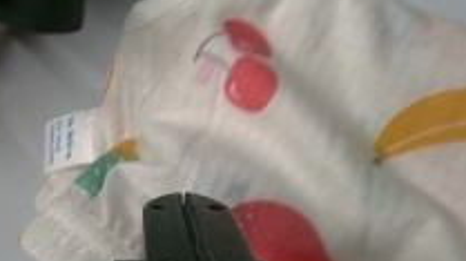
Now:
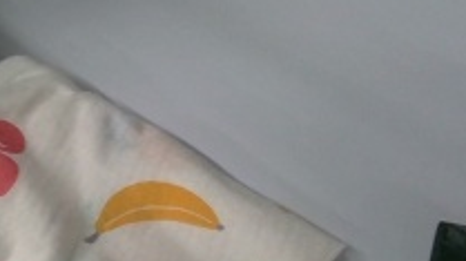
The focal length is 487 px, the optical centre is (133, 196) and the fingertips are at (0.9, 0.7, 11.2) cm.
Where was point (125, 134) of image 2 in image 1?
[409, 29]
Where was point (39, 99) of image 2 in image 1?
out of view
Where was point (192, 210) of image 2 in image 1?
out of view
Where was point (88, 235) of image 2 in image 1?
[371, 158]
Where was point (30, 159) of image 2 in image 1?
[282, 65]
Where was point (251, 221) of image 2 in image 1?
out of view
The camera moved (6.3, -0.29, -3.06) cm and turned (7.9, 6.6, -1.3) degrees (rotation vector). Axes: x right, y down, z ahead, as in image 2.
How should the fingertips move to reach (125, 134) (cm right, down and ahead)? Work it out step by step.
Same point in image 1: (409, 29)
Lens distortion: small
Without the rotation = (409, 29) rotated by (-7.9, -6.6, 1.3) degrees = (334, 113)
Disparity in x = 334 - 125 = 209 px
Pixels from centre = 334 - 133 = 201 px
Depth = (focal length × move right - pixels from centre × move ahead) / disparity = (487 × 6.3 - 201 × (-3.06)) / 209 = (3068.1 - (-615.06)) / 209 = 3683.16 / 209 = 17.6 cm
Right of the camera = (x - centre x) × depth / focal length = (125 - 133) × 17.6 / 487 = -0.3 cm
Down from the camera = (y - centre y) × depth / focal length = (134 - 196) × 17.6 / 487 = -2.2 cm
From the fingertips = (right, down, depth) - fingertips = (-0.3, -2.2, 17.6) - (0.9, 0.7, 11.2) = (-1.2, -2.9, 6.4) cm
Between the fingers? no
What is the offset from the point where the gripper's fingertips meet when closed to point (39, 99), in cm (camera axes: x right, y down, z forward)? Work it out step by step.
Same point in image 1: out of view, so can't triangulate
Depth by eye ≈ 18.2 cm
Right of the camera = (x - centre x) × depth / focal length = (39 - 133) × 18.2 / 487 = -3.5 cm
Down from the camera = (y - centre y) × depth / focal length = (99 - 196) × 18.2 / 487 = -3.6 cm
From the fingertips = (right, down, depth) - fingertips = (-3.5, -3.6, 18.2) - (0.9, 0.7, 11.2) = (-4.4, -4.3, 7.0) cm
Between the fingers? no
